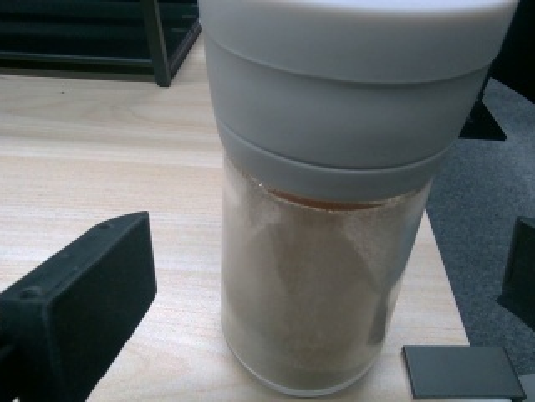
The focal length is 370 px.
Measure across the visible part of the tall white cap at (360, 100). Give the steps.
Actual size ≈ 4.6 cm
Opposite edges: (214, 100), (473, 100)
Size in pixels = 473 - 214 = 259 px
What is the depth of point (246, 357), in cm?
11.9
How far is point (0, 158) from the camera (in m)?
0.22
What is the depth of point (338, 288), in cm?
8.9
